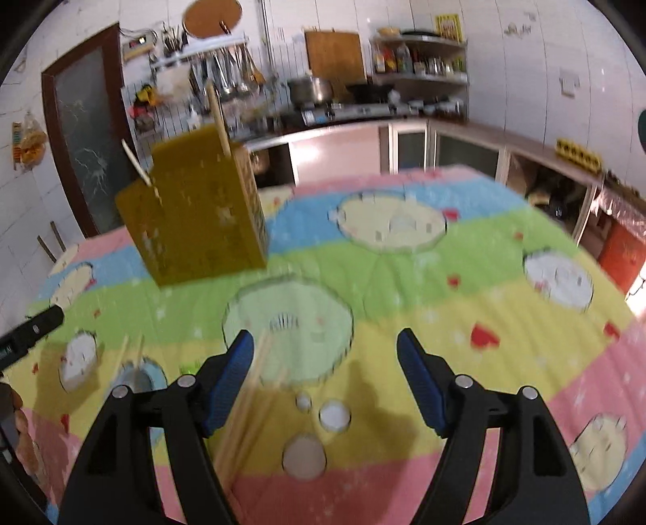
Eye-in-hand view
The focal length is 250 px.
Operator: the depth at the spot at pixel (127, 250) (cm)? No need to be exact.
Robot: Looks like 35 cm.
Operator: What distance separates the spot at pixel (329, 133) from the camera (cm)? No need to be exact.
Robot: 105 cm from the camera.
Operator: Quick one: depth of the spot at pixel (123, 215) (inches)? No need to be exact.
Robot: Roughly 8 in from the viewpoint.
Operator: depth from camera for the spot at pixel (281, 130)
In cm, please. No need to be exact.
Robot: About 115 cm from the camera.
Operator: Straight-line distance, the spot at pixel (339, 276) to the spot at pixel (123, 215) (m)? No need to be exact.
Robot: Roughly 0.25 m in a straight line.
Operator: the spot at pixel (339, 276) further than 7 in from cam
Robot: yes
